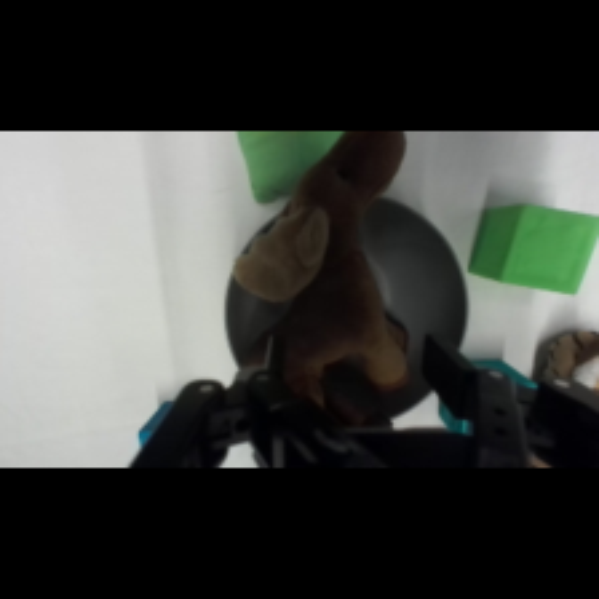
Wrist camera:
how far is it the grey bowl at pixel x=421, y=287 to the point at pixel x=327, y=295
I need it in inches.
4
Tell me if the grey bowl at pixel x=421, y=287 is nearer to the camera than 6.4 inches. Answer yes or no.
No
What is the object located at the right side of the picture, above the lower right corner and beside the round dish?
A green block
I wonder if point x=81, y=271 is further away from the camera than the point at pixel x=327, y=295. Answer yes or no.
Yes
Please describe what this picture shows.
A brown plush animal lies on a round dark grey dish on a white surface, with green blocks nearby and a black gripper at the lower edge.
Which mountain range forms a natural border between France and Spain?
The Pyrenees
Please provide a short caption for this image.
Robot gripper over a plush toy
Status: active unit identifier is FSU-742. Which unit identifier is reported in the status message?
The reported unit identifier is FSU-742.
